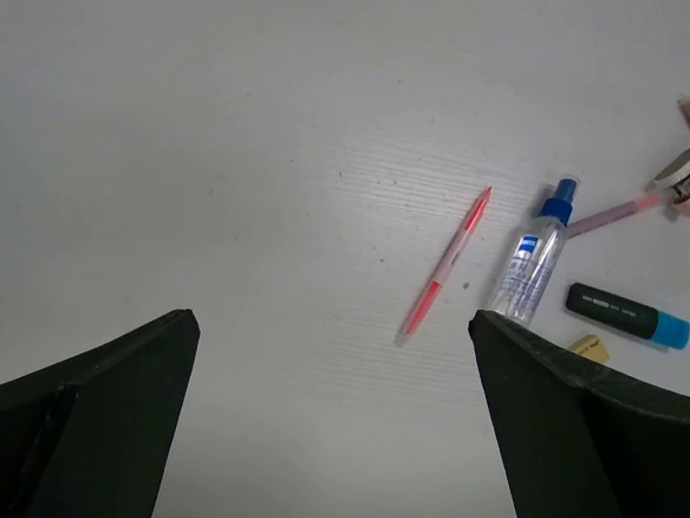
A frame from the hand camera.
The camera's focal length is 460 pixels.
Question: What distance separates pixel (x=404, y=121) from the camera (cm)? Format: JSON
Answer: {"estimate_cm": 37.2}

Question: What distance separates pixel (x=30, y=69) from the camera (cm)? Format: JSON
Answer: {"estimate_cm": 33.3}

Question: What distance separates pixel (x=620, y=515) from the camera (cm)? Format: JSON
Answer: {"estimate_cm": 7.0}

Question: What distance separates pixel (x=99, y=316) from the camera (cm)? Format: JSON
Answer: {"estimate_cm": 32.0}

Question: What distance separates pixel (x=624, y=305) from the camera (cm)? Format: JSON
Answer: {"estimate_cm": 36.3}

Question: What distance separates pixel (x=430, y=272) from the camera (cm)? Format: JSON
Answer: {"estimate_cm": 36.0}

